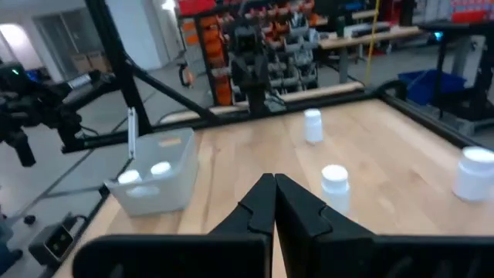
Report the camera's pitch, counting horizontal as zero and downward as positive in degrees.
27 degrees
